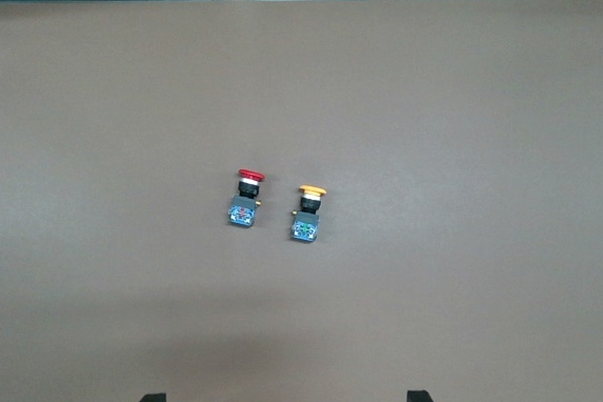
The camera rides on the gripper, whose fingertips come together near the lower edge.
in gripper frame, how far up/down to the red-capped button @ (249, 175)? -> 4.6 inches up.
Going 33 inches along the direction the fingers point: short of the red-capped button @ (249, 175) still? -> No.
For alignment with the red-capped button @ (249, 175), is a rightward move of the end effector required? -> No.
